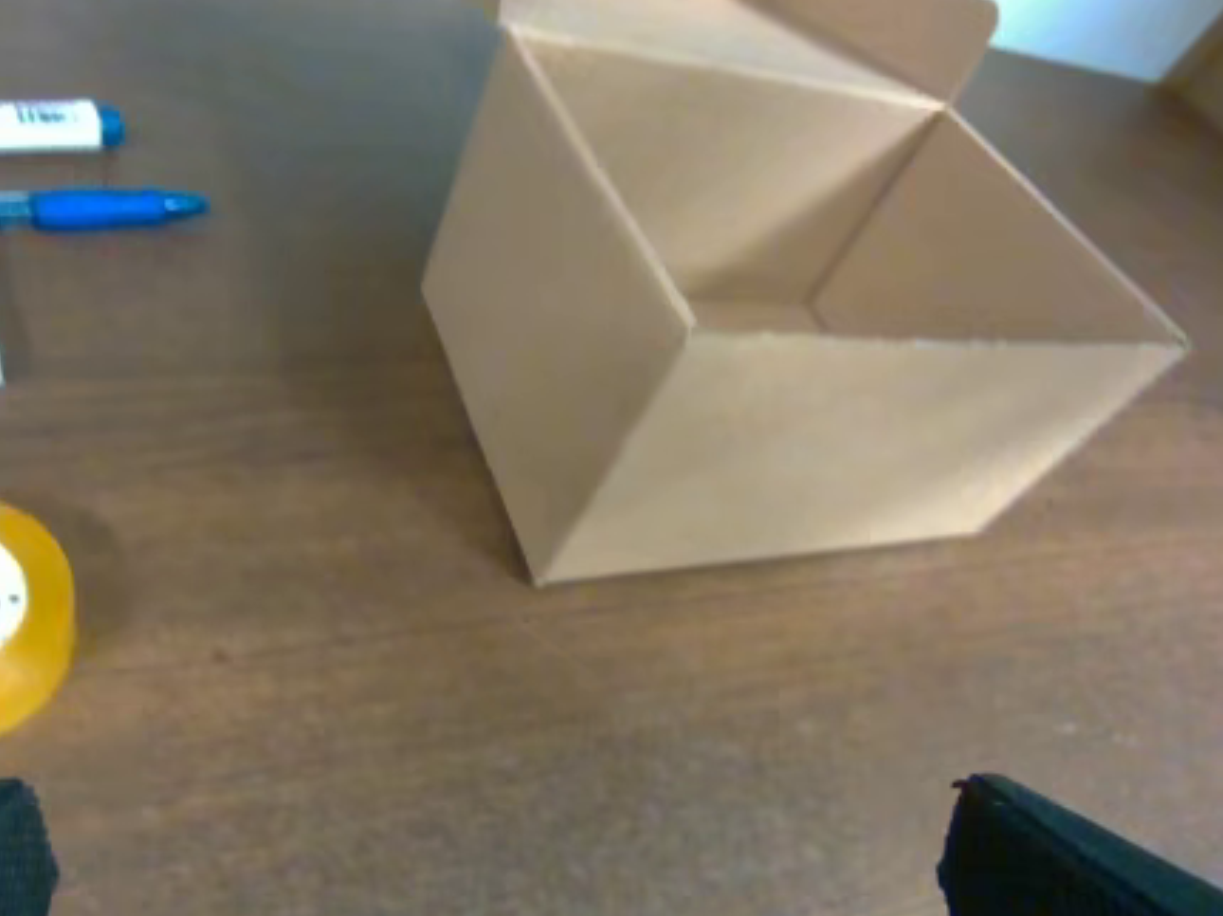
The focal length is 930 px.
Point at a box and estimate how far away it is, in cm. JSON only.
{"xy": [794, 337], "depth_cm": 21.1}
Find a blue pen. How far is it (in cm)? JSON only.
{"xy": [66, 209], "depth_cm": 29.8}
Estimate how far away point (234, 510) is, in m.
0.259
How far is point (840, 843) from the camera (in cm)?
25.7
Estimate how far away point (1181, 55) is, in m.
0.873
